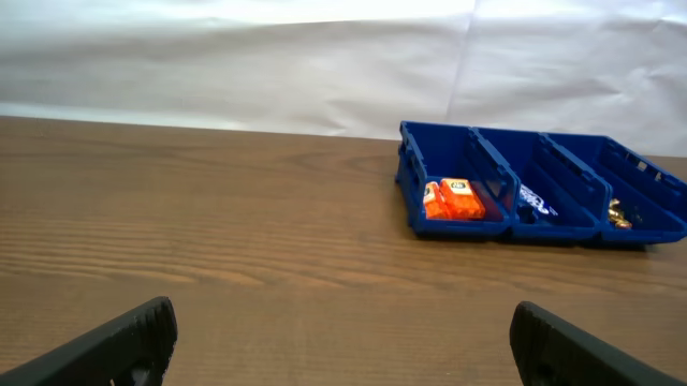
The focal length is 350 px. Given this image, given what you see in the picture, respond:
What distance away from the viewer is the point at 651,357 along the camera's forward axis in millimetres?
282

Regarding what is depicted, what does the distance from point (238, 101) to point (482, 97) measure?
15.70 inches

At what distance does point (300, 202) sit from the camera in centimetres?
43.5

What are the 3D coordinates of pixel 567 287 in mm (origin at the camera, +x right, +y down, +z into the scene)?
(229, 93, 341)

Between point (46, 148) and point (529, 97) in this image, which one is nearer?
point (46, 148)

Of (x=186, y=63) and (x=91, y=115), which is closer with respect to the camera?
(x=186, y=63)

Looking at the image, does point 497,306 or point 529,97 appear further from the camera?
point 529,97

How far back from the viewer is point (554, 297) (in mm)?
330

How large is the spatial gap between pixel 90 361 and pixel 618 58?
725 millimetres

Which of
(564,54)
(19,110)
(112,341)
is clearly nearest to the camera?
(112,341)

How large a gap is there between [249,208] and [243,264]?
9.4 centimetres

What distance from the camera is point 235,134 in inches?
23.18

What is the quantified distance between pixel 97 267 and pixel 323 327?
8.59 inches

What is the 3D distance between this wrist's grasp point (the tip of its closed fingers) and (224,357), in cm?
19.8

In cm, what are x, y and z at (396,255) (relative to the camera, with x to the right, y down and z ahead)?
(6.4, 6.5, 36.5)

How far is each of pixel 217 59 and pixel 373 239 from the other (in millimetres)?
373

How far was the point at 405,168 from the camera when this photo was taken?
0.443 m

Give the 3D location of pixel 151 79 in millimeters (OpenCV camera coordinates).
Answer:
(-292, -182, 549)

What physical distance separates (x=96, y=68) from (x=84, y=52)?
2.6 cm

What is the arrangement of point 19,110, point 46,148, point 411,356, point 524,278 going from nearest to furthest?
1. point 411,356
2. point 524,278
3. point 46,148
4. point 19,110

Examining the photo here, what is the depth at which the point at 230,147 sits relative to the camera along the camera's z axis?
0.545 metres

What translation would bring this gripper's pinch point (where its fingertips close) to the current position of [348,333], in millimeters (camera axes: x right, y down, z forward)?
(10, 77, 184)

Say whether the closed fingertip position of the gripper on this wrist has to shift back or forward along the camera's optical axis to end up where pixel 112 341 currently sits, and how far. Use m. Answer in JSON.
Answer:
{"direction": "back", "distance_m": 0.020}

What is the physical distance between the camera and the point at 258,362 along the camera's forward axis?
254mm

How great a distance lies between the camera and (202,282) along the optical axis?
314mm

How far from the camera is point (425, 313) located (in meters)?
0.303

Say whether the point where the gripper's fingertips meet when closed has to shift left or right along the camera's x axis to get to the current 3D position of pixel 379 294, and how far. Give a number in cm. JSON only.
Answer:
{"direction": "right", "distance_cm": 4.0}
